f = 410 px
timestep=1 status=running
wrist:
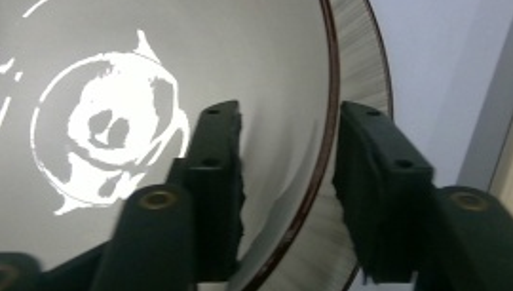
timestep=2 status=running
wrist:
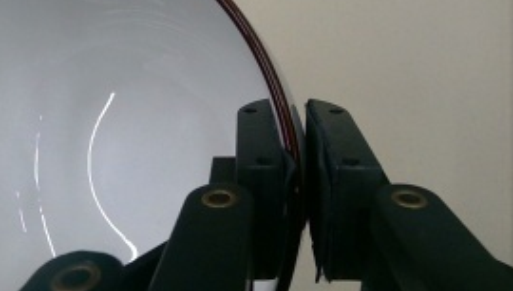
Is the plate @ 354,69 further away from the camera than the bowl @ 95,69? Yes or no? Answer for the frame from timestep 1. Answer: no
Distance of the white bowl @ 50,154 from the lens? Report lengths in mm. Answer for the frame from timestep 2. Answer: 177
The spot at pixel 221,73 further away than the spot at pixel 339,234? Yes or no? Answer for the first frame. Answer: yes
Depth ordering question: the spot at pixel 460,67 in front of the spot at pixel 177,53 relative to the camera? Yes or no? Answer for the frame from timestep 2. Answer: no
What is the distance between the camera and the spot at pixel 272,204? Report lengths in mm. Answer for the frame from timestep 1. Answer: 125
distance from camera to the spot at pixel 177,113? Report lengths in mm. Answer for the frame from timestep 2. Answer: 164
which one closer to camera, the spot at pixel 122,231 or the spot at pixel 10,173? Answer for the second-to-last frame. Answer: spot at pixel 122,231
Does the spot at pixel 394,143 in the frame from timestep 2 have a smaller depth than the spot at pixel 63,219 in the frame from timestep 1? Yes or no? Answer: no
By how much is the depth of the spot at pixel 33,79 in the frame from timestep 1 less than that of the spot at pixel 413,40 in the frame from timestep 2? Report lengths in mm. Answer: 125
